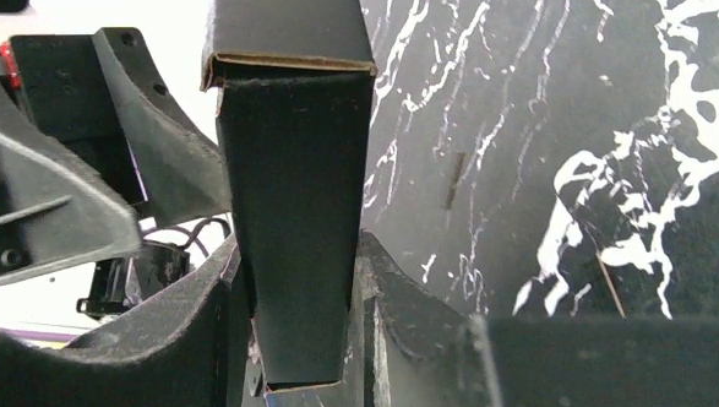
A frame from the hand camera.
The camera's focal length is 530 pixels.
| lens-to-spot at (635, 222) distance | 7 in |
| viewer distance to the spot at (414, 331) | 3 in |
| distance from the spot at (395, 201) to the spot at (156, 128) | 6 in |
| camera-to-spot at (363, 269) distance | 5 in |
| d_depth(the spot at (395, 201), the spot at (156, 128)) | 4 in |
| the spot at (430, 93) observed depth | 12 in |
